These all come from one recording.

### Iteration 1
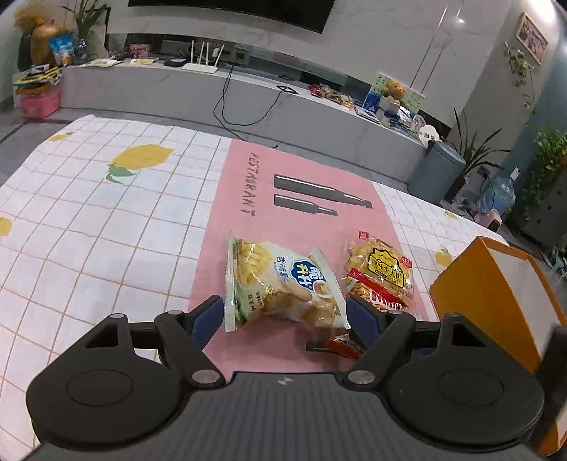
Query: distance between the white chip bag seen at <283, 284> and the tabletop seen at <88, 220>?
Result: 237 mm
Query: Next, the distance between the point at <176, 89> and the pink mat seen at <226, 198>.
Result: 1234 mm

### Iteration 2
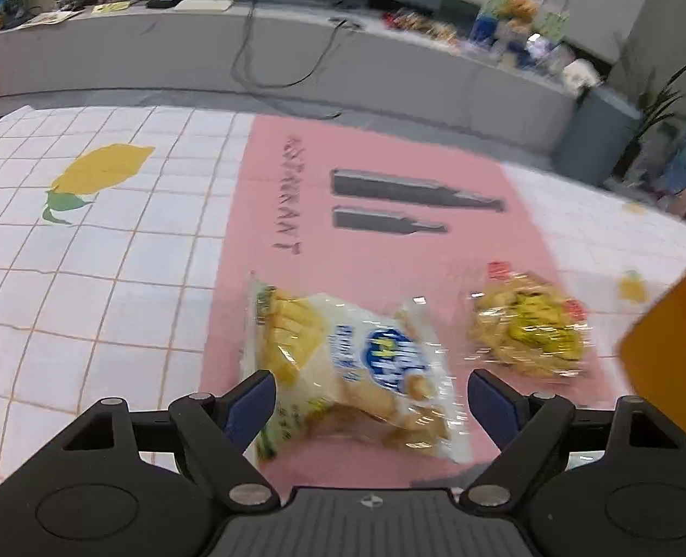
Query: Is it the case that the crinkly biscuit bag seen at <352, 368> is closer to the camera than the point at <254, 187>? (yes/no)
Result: yes

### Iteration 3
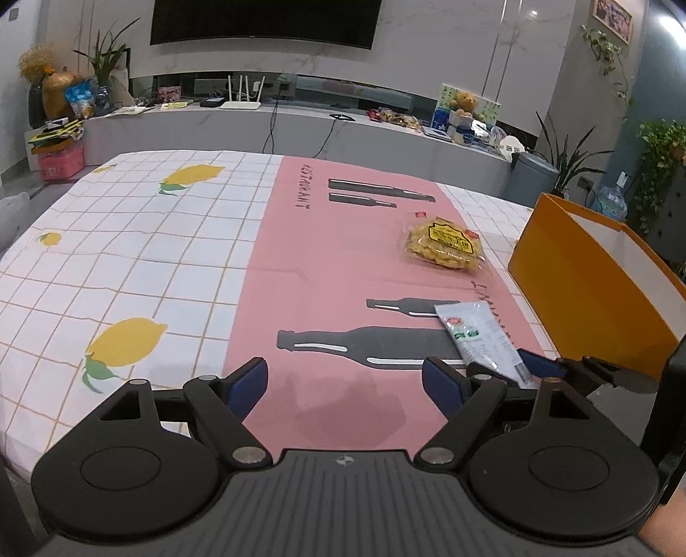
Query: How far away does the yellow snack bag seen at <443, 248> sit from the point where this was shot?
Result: 337 mm
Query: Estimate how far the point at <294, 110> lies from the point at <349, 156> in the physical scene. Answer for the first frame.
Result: 432 mm
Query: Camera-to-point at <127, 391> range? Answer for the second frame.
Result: 196 mm
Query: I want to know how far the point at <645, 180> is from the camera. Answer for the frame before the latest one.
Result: 1631 mm
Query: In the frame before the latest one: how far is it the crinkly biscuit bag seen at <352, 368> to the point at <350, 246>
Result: 130 mm
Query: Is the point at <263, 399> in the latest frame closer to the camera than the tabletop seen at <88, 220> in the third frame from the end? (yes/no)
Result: yes
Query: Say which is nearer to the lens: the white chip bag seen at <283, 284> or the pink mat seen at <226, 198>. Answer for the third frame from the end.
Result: the white chip bag
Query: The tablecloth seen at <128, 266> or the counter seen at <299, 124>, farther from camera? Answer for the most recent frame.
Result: the counter
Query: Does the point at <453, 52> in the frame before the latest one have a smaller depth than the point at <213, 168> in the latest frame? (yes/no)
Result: no
